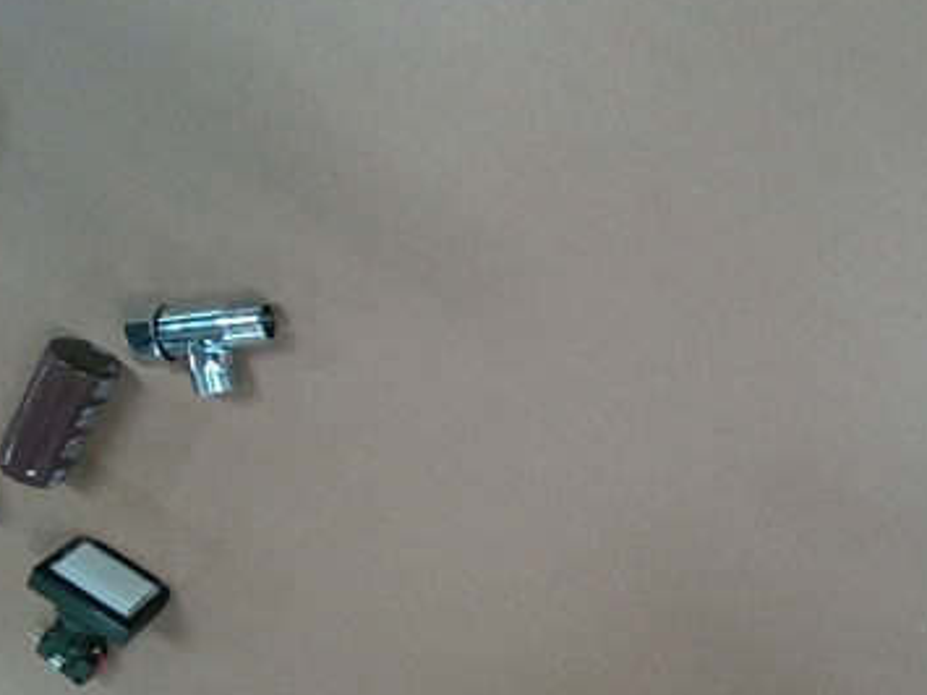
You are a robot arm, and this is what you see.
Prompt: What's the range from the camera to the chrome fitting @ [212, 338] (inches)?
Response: 16

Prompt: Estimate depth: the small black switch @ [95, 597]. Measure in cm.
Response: 44

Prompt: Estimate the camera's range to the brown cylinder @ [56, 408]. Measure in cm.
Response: 43

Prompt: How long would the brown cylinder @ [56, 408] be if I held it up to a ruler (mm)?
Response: 67

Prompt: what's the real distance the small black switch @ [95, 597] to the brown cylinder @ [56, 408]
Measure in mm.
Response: 84

